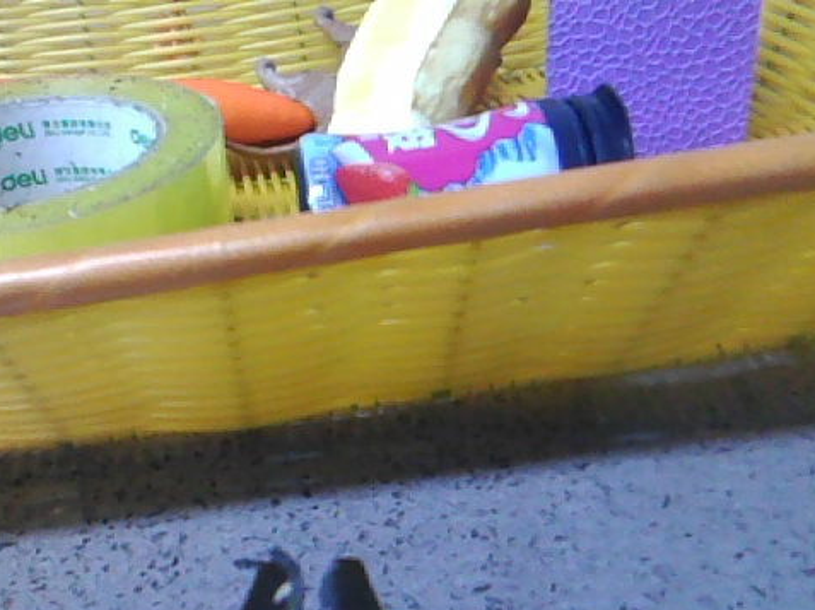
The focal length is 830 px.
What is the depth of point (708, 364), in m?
0.213
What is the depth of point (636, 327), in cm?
17.8
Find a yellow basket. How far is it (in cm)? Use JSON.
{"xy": [680, 257], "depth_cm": 15.5}
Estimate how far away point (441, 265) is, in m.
0.146
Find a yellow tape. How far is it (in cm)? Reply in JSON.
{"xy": [12, 170], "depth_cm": 26.3}
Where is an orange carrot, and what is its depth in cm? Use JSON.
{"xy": [258, 118], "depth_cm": 31.1}
